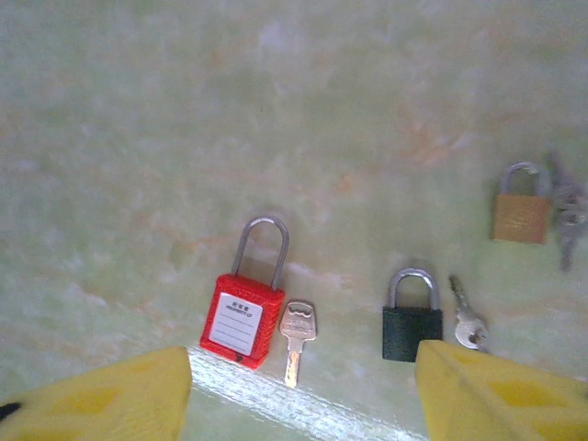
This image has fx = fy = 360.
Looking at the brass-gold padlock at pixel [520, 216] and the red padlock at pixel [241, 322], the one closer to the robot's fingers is the red padlock.
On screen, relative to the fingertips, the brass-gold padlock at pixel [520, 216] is higher.
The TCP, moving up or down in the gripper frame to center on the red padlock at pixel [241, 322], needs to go 7 centimetres down.
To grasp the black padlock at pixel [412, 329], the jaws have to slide right.
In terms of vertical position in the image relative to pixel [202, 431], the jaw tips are further up.
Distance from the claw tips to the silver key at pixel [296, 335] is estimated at 13 centimetres.
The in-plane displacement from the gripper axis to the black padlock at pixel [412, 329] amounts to 6 centimetres right and 6 centimetres down.
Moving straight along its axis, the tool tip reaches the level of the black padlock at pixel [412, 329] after 8 centimetres.
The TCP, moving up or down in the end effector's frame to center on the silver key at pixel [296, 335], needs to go 8 centimetres down.
